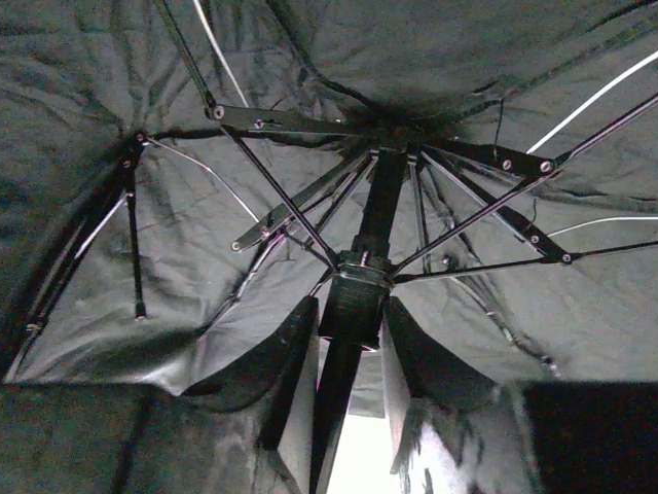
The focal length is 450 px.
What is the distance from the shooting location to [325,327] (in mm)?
139

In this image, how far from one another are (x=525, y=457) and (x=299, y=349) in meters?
0.070

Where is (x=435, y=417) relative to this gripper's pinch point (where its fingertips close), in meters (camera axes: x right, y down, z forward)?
(0.005, 0.000, -0.097)

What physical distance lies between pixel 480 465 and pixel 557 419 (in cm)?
1.6

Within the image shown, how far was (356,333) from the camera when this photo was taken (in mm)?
134

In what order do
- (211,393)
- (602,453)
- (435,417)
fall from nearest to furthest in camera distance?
(602,453)
(435,417)
(211,393)

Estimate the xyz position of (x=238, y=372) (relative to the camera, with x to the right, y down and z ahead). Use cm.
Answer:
(-1.8, 2.4, 8.7)

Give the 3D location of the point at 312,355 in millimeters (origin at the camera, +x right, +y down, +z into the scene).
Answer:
(-4, 28, 116)

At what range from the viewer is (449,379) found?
0.258 feet

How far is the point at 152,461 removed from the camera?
0.036m

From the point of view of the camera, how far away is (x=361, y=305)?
0.447 ft

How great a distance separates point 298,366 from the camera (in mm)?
91

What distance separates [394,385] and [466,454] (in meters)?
0.052

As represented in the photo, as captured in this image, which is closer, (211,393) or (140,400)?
(140,400)

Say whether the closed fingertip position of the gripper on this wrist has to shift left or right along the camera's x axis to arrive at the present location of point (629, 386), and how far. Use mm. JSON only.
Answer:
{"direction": "right", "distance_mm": 16}

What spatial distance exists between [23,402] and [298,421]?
6.4cm

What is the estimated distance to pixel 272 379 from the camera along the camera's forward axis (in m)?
0.081

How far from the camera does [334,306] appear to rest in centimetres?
14.0

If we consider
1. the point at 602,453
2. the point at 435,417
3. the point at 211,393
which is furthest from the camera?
the point at 211,393

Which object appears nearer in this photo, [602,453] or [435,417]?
[602,453]

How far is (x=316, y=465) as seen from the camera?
0.117 m

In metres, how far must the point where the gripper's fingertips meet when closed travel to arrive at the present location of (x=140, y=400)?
0.117

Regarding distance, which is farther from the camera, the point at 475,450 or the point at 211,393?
the point at 211,393

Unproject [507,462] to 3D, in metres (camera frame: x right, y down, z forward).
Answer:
(0.015, 0.018, 0.036)
